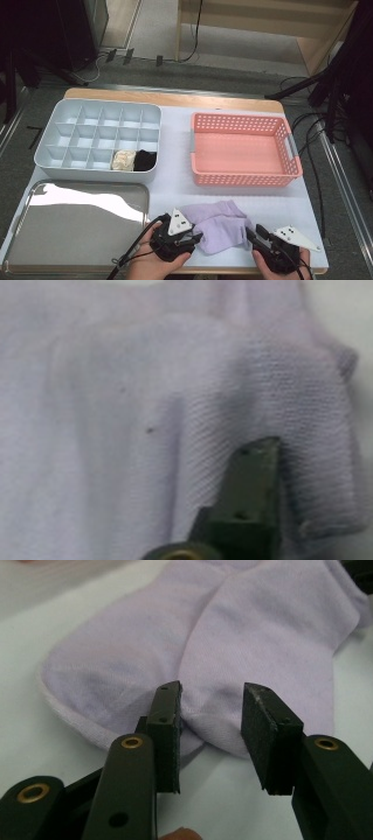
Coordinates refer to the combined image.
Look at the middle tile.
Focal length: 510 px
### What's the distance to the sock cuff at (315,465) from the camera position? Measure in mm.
About 97 millimetres

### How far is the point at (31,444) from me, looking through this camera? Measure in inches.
About 5.7 inches

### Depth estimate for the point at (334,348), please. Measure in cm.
About 13.8 centimetres

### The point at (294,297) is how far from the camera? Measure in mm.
About 157 millimetres

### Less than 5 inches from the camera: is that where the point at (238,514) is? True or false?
True

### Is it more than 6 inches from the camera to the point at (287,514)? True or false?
False

